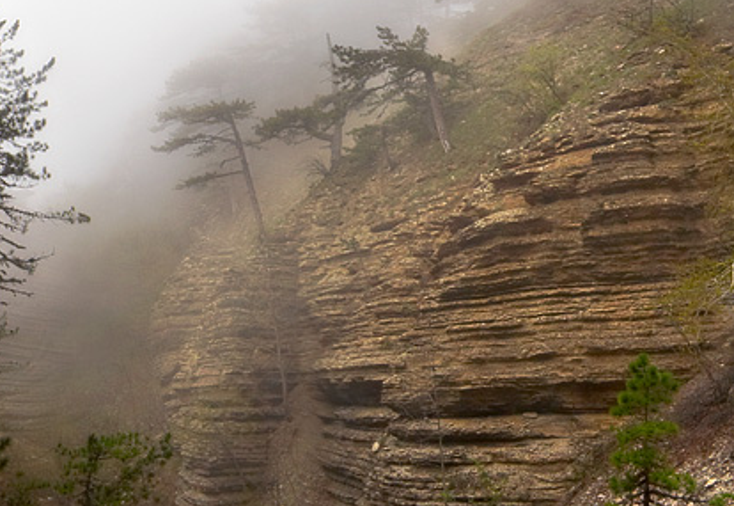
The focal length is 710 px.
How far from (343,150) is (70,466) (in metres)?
26.1

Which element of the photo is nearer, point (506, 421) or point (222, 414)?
point (506, 421)

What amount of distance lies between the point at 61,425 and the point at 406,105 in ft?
77.6

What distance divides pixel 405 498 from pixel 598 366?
241 inches

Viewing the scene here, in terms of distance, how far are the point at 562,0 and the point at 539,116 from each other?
53.8 ft

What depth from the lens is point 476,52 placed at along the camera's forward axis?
39.1 meters

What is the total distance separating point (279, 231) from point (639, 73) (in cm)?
1794

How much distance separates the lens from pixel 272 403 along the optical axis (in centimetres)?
2883

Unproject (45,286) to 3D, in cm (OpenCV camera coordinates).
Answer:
(-2174, 225, 4664)

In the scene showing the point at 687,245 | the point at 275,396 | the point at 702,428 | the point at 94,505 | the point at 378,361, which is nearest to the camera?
the point at 94,505

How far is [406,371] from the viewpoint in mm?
22054

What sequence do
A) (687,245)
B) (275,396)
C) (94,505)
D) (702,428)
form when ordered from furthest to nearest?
(275,396) > (687,245) > (702,428) > (94,505)

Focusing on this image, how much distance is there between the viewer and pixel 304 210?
1368 inches

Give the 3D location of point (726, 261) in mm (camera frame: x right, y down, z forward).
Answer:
(7922, 192, 16437)

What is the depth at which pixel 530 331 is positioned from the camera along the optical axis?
19.3 m

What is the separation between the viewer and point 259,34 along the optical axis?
207 feet

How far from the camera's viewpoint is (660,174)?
19025 millimetres

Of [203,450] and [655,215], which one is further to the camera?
[203,450]

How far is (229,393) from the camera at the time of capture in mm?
28789

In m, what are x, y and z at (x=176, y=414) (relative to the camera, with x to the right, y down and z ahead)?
(-8.17, 6.85, 29.84)

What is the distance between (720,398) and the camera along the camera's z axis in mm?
15546

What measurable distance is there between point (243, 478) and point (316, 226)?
1184 centimetres

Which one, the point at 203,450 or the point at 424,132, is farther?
the point at 424,132
